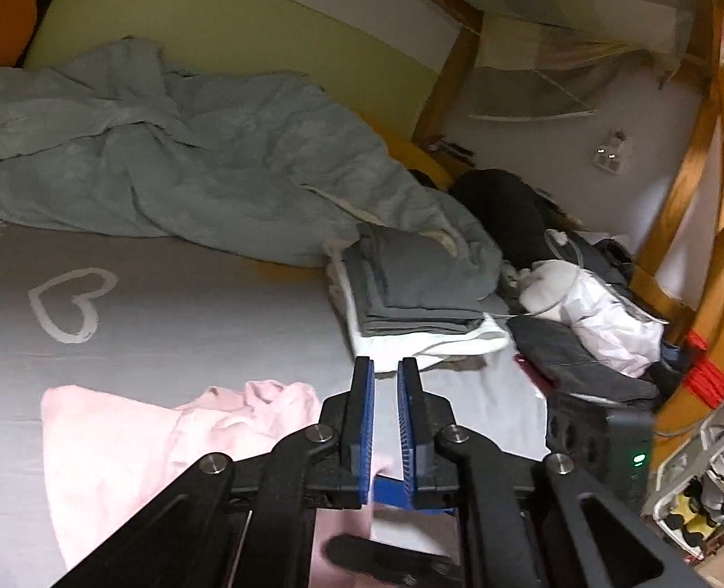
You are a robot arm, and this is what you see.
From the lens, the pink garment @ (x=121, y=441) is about 17 cm away.
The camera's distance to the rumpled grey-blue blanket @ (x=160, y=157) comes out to 45 cm.
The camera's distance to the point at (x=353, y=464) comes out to 7 cm.
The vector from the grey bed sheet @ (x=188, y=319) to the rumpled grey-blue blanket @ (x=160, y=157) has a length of 29 cm.
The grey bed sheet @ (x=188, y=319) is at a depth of 36 cm.
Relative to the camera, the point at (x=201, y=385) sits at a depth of 29 cm.
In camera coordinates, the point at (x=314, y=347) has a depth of 40 cm.
